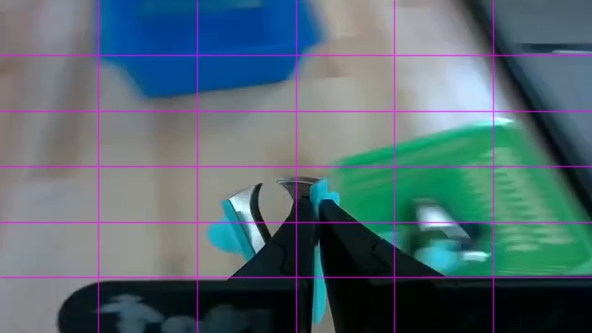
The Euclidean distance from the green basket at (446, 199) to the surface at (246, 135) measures 172 millimeters.
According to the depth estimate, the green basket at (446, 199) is 254 millimeters from the camera.
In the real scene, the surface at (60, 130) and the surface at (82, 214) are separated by 70 millimeters, point to point.
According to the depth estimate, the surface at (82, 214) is 203 millimeters from the camera.
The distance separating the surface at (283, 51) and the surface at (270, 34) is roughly 82 millimeters.
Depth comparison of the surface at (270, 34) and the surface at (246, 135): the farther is the surface at (270, 34).
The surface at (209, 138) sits 243 millimeters from the camera.
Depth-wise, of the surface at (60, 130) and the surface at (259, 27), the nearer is the surface at (60, 130).
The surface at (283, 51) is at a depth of 228 millimeters.
